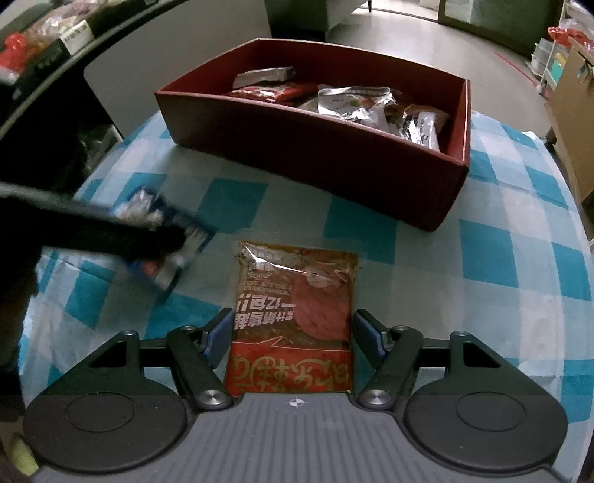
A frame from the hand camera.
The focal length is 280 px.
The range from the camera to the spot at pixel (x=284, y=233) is 20.5 centimeters.
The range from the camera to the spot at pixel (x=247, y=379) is 11.7 centimeters.
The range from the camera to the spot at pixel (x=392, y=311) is 17.1 centimeters.
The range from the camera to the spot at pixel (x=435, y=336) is 15.9 centimeters.
